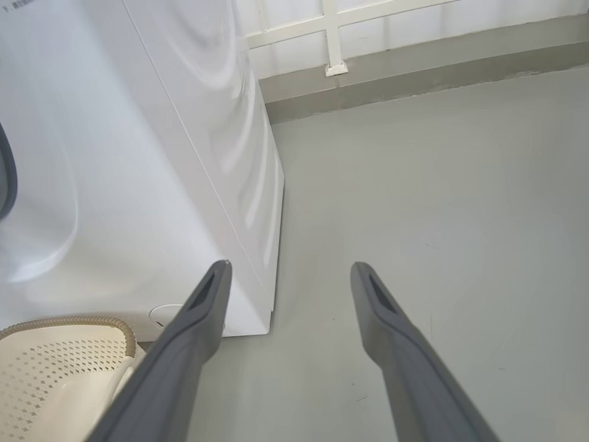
Input: Where along the depth axis is point x=92, y=413, counting from the camera?
(a) 335.1 cm
(b) 84.4 cm
(c) 168.2 cm
(d) 42.3 cm
Output: (d) 42.3 cm
Input: what depth is point x=197, y=51 at
(a) 30.4 cm
(b) 21.3 cm
Output: (a) 30.4 cm
Input: Need depth of point x=156, y=63 from the camera.
(a) 22.7 cm
(b) 47.5 cm
(c) 32.8 cm
(d) 15.6 cm
Output: (a) 22.7 cm
Input: What's the range from the camera to point x=32, y=354?
(a) 42.7 cm
(b) 146.0 cm
(c) 23.1 cm
(d) 78.9 cm
Output: (a) 42.7 cm
Input: How far is the basket near x=49, y=374 from where the picture was taken?
(a) 93.2 cm
(b) 45.0 cm
Output: (b) 45.0 cm
Input: Based on this photo, what's the distance between point x=92, y=413 and the basket near x=49, y=374?
(a) 17.3 cm
(b) 6.3 cm
(c) 10.5 cm
(d) 28.6 cm
Output: (c) 10.5 cm
Input: Tell me how far into the scene point x=292, y=222 sits, measured from the camera.
(a) 105.9 cm
(b) 60.8 cm
Output: (b) 60.8 cm
